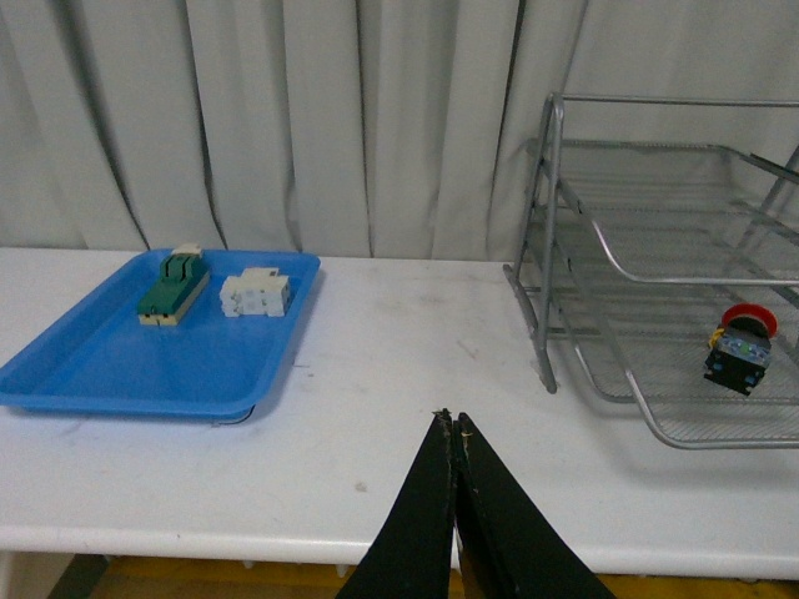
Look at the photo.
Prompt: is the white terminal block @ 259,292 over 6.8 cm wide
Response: yes

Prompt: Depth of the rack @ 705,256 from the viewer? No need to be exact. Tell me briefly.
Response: 62 cm, roughly.

